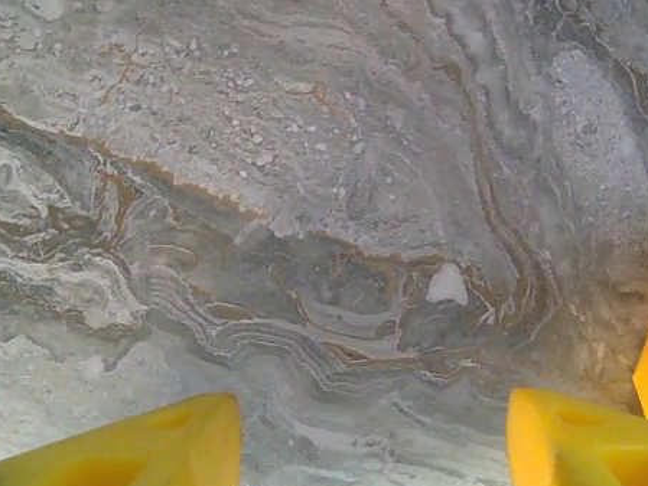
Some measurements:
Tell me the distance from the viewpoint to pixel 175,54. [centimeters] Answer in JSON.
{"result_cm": 18.9}
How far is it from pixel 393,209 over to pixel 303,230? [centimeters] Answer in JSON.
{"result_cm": 3.9}
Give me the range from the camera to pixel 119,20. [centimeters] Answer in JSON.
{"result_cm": 18.1}
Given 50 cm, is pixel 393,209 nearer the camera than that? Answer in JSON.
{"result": true}
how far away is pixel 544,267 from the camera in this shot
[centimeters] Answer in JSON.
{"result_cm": 26.3}
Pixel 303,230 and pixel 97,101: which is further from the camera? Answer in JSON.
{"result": "pixel 303,230"}
